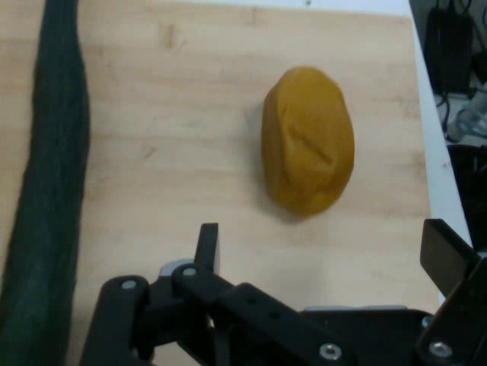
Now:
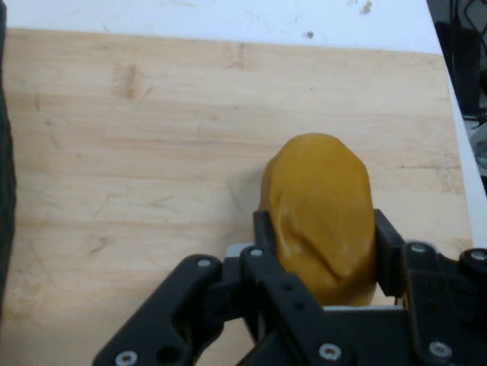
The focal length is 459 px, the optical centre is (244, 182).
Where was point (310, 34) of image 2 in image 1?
[308, 2]
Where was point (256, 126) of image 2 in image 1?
[264, 69]
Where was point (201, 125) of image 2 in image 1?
[223, 68]
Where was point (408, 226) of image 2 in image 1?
[376, 142]
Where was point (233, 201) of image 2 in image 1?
[246, 123]
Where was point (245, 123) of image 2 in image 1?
[256, 67]
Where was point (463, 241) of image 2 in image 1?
[416, 152]
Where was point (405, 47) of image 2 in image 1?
[382, 11]
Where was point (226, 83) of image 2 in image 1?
[241, 38]
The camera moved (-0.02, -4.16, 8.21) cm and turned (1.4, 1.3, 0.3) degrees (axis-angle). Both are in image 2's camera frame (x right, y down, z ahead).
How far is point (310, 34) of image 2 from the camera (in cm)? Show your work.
Same point in image 1: (308, 2)
Lens distortion: small
Corrected for the turn = (308, 2) rotated by (-1.4, -1.3, -0.3) degrees = (296, 15)
Shift in y = 15 − 34 = -19 px
Pixels from centre = 15 − 182 = -167 px
Depth = (focal length × move down − pixels from centre × move ahead) ÷ shift = (459 × (-4.16) − (-167) × 8.21) ÷ (-19) = (-1909.44 − (-1371.07)) ÷ (-19) = -538.37 ÷ (-19) = 28.3 cm
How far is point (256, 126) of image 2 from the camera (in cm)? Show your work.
Same point in image 1: (264, 69)
Lens distortion: small
Corrected for the turn = (264, 69) rotated by (-1.4, -1.3, -0.3) degrees = (253, 81)
Shift in y = 81 − 126 = -45 px
Pixels from centre = 81 − 182 = -101 px
Depth = (focal length × move down − pixels from centre × move ahead) ÷ shift = (459 × (-4.16) − (-101) × 8.21) ÷ (-45) = (-1909.44 − (-829.21)) ÷ (-45) = -1080.23 ÷ (-45) = 24.0 cm
